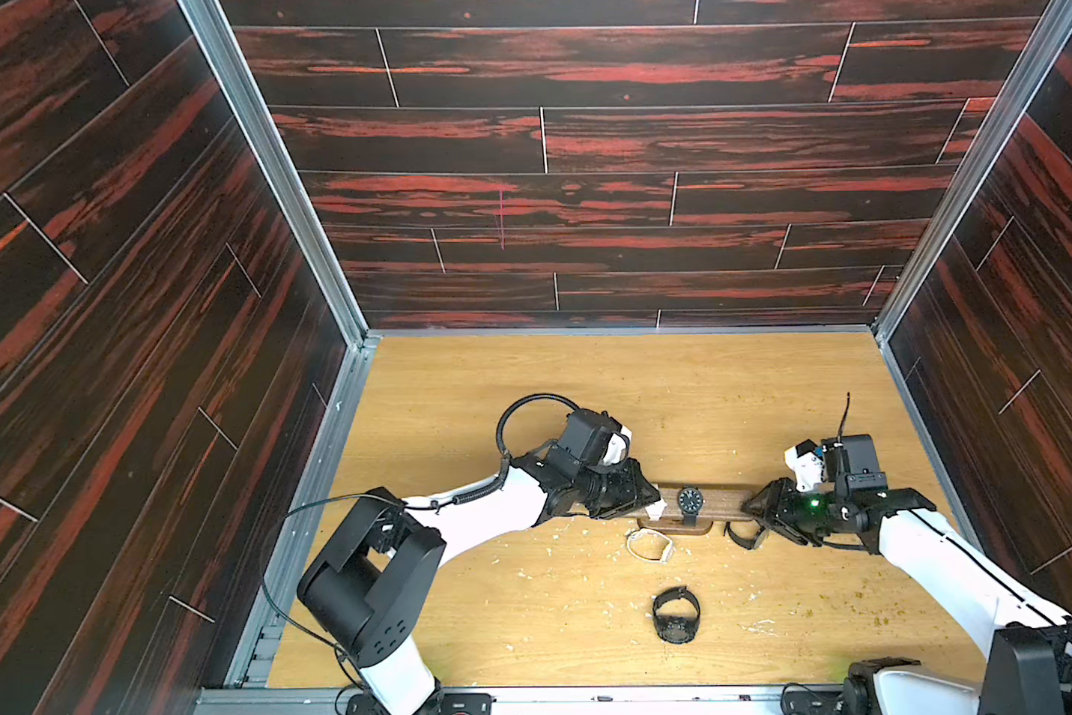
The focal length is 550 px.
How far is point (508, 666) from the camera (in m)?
0.804
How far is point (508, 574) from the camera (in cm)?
89.0
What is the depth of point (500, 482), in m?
0.594
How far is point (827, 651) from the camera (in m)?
0.815
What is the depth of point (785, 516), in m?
0.764
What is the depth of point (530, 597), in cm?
86.6
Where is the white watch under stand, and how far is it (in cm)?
(668, 553), 88.0 cm
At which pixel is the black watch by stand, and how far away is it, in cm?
(728, 529), 92.4 cm
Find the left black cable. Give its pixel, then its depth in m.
(521, 397), 0.865 m
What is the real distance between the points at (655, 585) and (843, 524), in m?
0.333
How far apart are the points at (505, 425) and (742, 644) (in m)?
0.483
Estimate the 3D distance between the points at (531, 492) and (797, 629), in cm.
50.6
